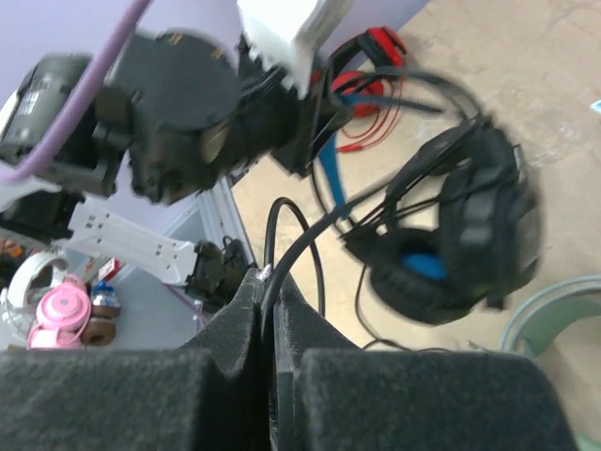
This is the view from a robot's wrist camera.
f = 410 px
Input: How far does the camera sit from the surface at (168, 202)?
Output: 27.8 centimetres from the camera.
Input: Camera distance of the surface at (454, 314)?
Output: It's roughly 33.9 centimetres from the lens.
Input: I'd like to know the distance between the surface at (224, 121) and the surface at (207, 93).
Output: Looks like 1.6 centimetres.
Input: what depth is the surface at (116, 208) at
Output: The depth is 88.3 centimetres.
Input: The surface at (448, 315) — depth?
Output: It's roughly 33.7 centimetres from the lens.
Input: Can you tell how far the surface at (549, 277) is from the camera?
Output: Roughly 46.7 centimetres.
